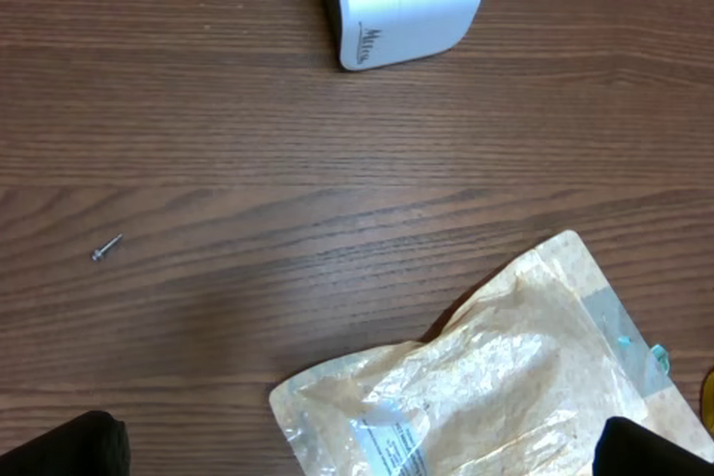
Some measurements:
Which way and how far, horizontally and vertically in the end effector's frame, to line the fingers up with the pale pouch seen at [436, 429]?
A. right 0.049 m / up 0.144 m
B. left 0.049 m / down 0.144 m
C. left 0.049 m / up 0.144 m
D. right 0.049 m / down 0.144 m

D. right 0.049 m / down 0.144 m

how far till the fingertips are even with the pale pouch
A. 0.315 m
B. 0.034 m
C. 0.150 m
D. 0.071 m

C. 0.150 m

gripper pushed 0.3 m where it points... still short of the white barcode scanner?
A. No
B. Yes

A. No

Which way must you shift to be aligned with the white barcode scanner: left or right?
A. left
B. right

B. right

